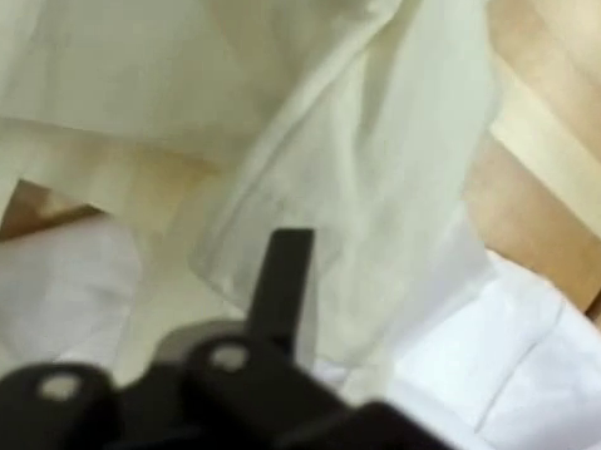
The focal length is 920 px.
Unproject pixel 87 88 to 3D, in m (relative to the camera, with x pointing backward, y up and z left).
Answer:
(-0.303, 0.044, 0.068)

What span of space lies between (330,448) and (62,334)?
0.261 m

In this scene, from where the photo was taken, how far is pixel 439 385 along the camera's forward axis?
1.367 ft

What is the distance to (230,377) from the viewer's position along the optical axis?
111mm

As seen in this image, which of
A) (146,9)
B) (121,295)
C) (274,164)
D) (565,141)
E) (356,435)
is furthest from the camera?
(565,141)

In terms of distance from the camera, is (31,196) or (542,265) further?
(542,265)

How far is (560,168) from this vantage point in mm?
414

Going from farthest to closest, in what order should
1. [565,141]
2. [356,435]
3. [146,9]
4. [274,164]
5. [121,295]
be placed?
1. [565,141]
2. [121,295]
3. [146,9]
4. [274,164]
5. [356,435]

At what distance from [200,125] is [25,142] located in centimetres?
5.6

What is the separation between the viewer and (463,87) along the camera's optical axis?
283 millimetres

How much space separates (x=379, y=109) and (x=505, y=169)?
0.506ft

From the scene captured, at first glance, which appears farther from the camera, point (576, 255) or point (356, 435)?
point (576, 255)

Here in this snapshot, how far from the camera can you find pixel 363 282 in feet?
0.912

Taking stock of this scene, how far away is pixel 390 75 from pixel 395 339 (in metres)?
0.158

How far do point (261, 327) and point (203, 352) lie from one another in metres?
0.012

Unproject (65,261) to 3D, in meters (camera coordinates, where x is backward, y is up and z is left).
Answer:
(-0.330, -0.012, 0.080)

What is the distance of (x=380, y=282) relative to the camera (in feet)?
0.927

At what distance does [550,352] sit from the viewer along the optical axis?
0.444m

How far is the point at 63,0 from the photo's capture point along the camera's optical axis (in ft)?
0.953

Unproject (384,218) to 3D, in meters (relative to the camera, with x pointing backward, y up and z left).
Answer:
(-0.276, 0.002, -0.025)

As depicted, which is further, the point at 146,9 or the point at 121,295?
the point at 121,295

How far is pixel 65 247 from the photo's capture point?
328 mm

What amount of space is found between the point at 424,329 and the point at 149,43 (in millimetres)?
175
